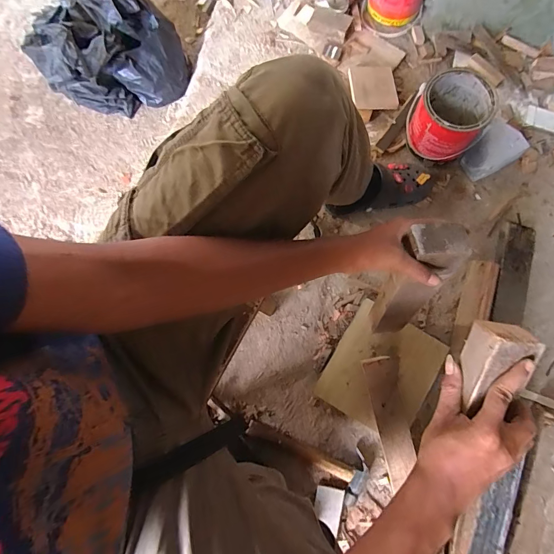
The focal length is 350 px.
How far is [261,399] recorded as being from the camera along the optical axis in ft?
2.432

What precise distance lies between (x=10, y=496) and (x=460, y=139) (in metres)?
0.830

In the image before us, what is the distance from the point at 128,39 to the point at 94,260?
79.5 centimetres

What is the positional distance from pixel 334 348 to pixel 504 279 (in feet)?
1.294

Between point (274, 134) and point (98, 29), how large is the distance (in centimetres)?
76.7

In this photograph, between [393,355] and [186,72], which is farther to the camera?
[186,72]

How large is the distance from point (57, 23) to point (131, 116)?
0.229 metres

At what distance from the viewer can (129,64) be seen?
0.835 meters

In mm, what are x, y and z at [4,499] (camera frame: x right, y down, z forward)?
(-171, 140, 252)

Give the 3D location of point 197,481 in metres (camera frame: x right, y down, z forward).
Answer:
(-0.084, 0.224, 0.414)

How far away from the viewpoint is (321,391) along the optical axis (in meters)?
0.708

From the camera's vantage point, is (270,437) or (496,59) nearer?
(270,437)

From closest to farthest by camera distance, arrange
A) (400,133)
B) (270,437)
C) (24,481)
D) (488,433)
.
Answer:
1. (24,481)
2. (488,433)
3. (270,437)
4. (400,133)

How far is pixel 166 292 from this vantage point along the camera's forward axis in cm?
31.4

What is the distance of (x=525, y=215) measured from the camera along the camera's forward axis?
0.772 meters

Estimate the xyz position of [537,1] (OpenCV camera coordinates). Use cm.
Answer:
(66.0, -69.7, 76.5)

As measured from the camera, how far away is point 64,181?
923 mm

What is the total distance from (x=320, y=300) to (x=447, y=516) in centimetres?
48.9

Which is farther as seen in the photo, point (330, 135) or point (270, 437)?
point (270, 437)

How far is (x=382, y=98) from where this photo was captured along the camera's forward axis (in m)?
0.796

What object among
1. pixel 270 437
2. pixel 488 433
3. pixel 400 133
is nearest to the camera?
pixel 488 433

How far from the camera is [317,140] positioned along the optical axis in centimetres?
32.5

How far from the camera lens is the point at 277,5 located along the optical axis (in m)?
0.934
